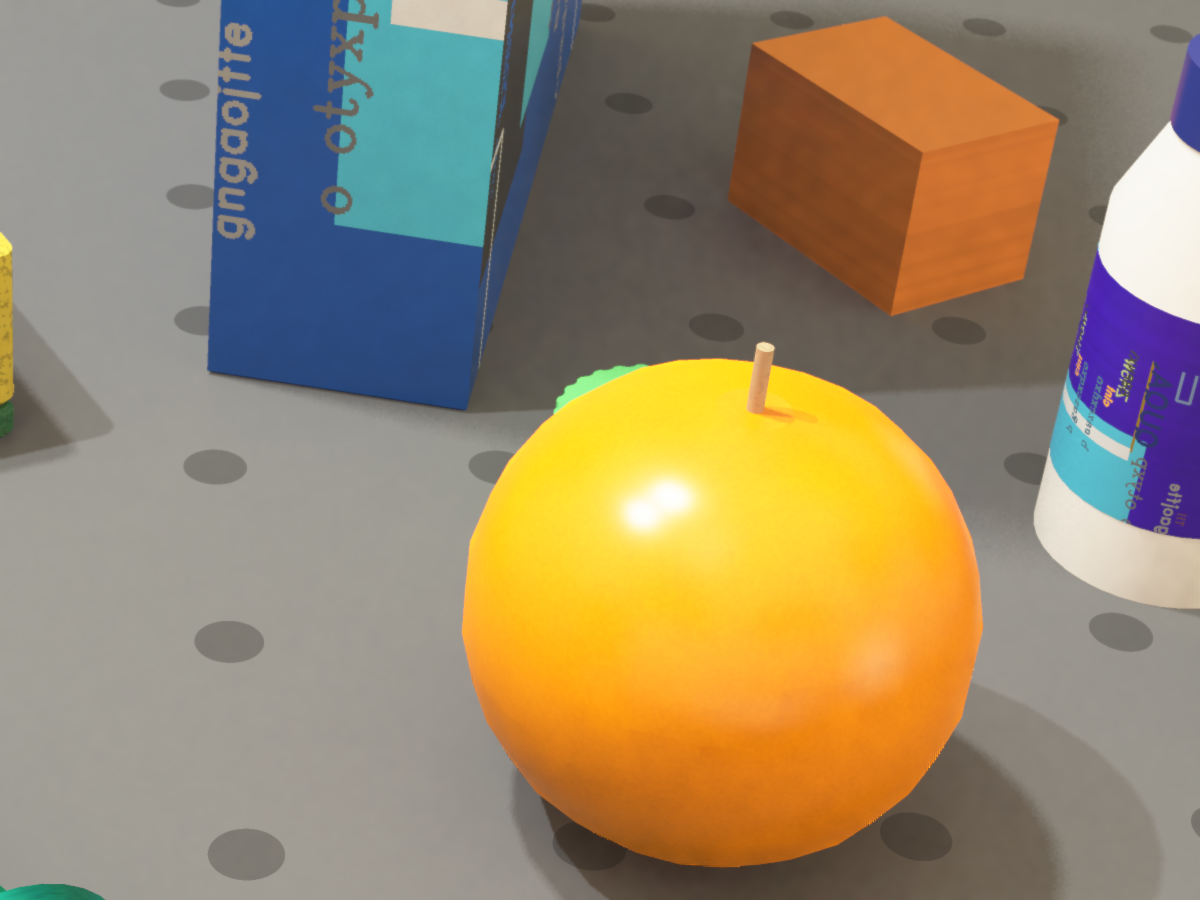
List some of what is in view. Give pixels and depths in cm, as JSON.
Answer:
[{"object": "block", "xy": [890, 162], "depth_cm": 53.5}]

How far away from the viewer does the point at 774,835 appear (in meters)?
0.370

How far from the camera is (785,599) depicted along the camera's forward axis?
0.355 m

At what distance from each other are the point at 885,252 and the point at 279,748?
193 millimetres

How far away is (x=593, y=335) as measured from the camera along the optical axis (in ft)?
1.728

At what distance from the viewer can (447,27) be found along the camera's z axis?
45.6 centimetres

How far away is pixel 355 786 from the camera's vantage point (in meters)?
0.404

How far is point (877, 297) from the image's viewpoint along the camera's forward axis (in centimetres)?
54.9

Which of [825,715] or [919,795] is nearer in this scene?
[825,715]

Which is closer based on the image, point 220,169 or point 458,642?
point 458,642

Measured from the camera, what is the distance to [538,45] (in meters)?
0.535

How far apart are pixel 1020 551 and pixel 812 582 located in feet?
0.429

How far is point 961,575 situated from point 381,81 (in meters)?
0.149

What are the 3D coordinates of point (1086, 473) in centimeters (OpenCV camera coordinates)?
(8.5, 0.4, 46.5)

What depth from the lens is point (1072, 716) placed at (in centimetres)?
43.9

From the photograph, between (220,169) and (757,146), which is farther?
(757,146)

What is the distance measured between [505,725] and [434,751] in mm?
38

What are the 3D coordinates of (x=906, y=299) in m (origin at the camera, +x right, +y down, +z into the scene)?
(0.063, -0.031, 0.547)
